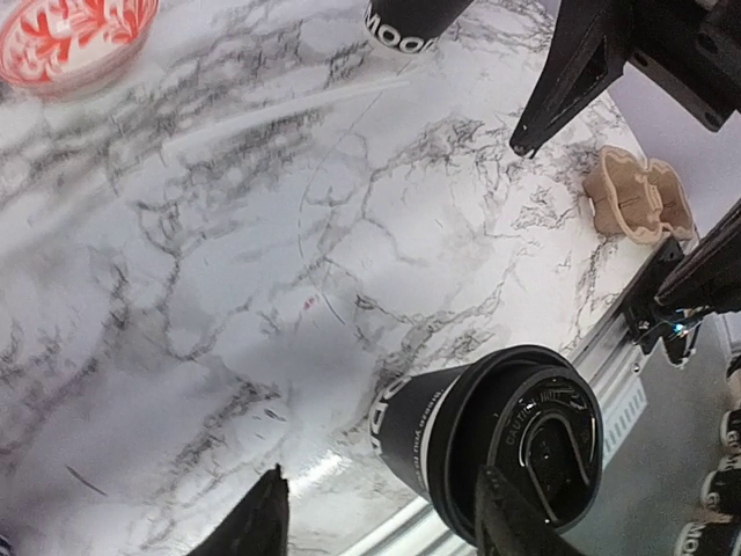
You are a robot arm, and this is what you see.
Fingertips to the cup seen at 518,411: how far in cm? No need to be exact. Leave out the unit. 6
